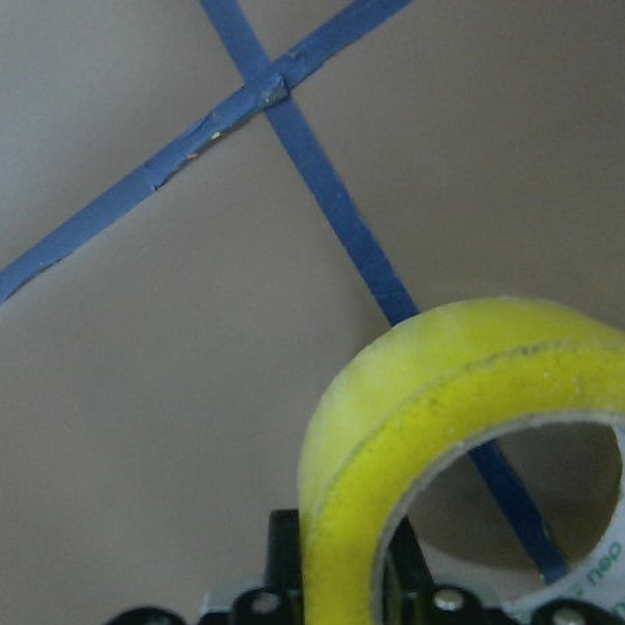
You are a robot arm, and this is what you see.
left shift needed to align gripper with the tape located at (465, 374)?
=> nope
